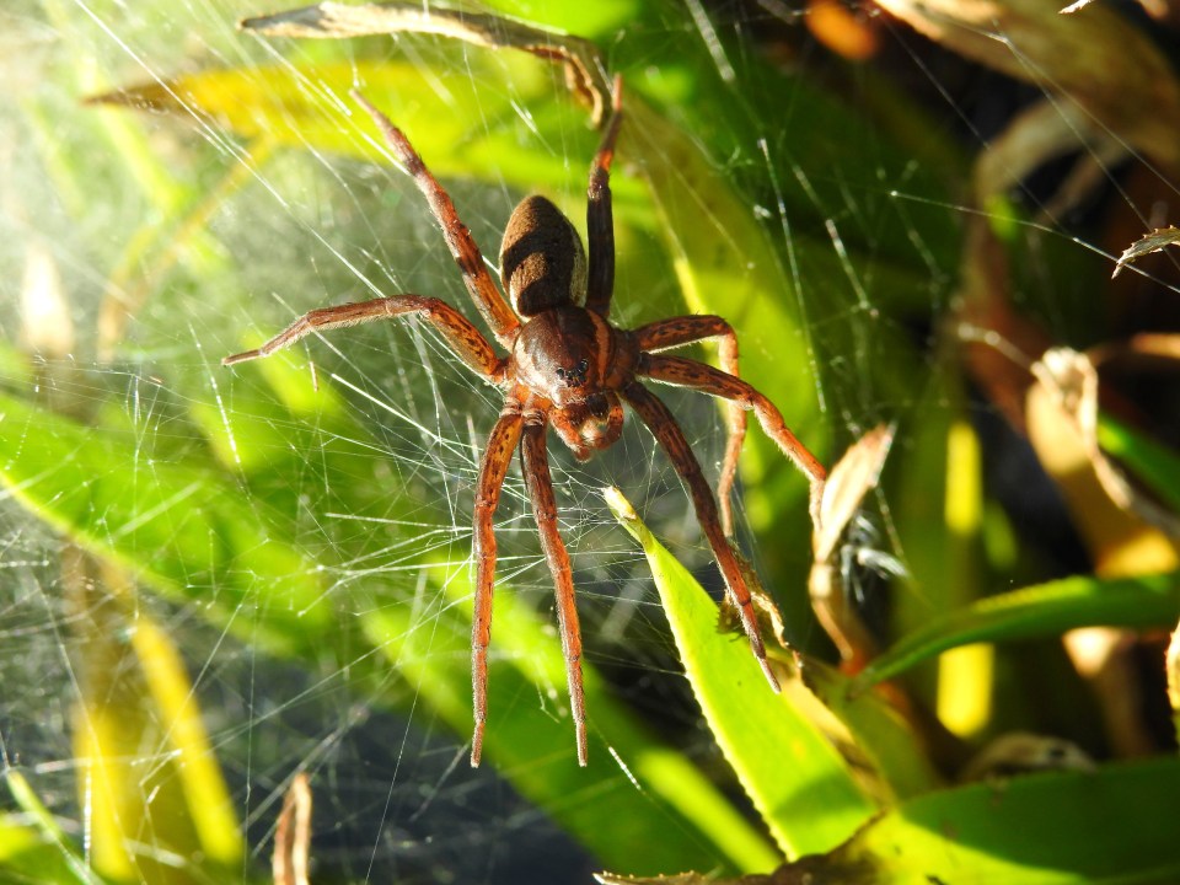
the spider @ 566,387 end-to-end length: 5.8 centimeters
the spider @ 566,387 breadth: 4.0 centimeters
